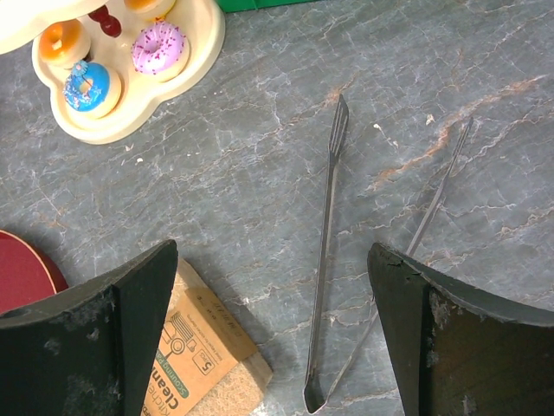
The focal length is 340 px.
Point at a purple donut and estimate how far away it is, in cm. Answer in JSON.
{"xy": [158, 47], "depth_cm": 38.6}
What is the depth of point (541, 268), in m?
0.268
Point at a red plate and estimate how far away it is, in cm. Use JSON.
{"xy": [31, 277], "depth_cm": 39.7}
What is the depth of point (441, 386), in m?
0.087
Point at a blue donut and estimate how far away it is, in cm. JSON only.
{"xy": [87, 84], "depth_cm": 39.8}
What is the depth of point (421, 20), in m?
0.340
